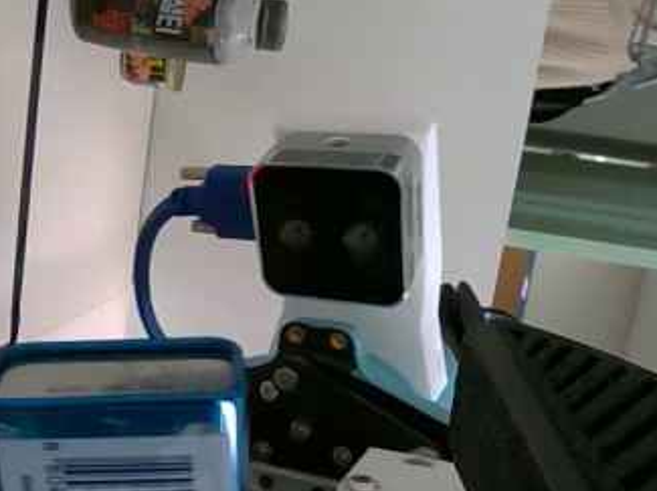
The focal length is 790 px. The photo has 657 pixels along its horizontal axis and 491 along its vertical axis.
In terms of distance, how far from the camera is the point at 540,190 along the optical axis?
214.9 centimetres

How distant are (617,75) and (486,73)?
0.64m

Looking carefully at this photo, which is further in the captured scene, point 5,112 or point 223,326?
point 223,326

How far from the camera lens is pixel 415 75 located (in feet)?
2.68

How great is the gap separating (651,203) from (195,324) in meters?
1.64

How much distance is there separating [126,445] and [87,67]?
0.58 m

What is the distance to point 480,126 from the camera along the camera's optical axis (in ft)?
2.69

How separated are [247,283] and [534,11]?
0.40 metres

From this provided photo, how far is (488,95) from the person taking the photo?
2.684 feet

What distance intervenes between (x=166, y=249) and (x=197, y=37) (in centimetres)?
32.2

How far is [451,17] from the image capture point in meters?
0.81

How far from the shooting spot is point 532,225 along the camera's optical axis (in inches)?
72.55

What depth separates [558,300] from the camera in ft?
8.39

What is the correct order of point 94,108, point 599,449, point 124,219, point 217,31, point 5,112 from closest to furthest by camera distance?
point 599,449
point 5,112
point 217,31
point 94,108
point 124,219

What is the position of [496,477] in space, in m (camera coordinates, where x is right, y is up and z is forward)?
(0.020, -0.029, 0.100)

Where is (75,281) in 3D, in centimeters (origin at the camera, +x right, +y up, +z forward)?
(-22.6, -3.2, 68.3)

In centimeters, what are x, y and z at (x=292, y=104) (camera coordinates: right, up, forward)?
(-3.9, 14.6, 82.3)

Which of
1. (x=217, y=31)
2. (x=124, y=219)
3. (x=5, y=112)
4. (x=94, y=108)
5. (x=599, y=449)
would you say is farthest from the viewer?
(x=124, y=219)

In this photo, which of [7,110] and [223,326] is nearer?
[7,110]

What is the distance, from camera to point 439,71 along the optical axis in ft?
2.68

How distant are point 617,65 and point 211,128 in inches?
30.29

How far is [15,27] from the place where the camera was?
502 mm

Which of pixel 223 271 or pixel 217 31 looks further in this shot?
pixel 223 271
